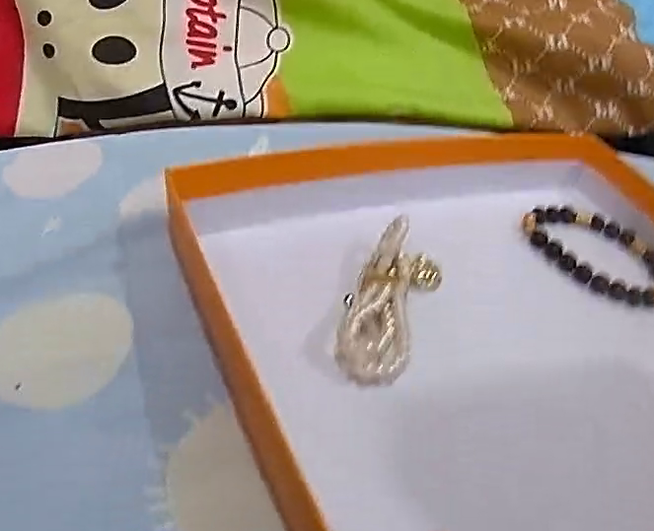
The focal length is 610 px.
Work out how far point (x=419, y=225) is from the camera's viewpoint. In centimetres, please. The depth is 24.2 centimetres.
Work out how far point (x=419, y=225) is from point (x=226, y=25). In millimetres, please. Roughly 206 millimetres in a straight line.
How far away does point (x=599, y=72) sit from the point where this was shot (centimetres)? Roughly 38.3 centimetres from the viewpoint.
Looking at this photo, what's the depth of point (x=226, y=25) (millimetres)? About 361 millimetres from the camera.
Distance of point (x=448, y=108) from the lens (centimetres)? It's 38.5 centimetres away.
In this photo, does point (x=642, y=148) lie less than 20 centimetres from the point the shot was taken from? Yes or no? no
